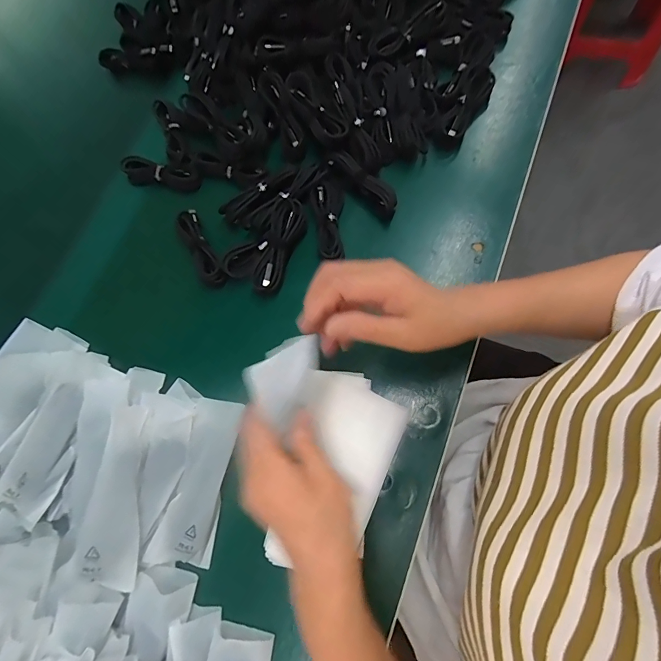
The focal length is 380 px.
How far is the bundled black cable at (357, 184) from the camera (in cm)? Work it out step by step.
Opposite edges: (330, 152), (395, 212)
Real span ≈ 10.4 cm
Span in pixels = √((395 - 330)² + (212 - 152)²) = 88 px
Distance = focal length × real span / span in pixels = 380 × 10.4 / 88 = 44.9 cm
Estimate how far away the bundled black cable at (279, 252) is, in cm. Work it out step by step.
Opposite edges: (298, 200), (256, 293)
Real span ≈ 11.7 cm
Span in pixels = √((298 - 256)² + (293 - 200)²) = 102 px
Distance = focal length × real span / span in pixels = 380 × 11.7 / 102 = 43.6 cm
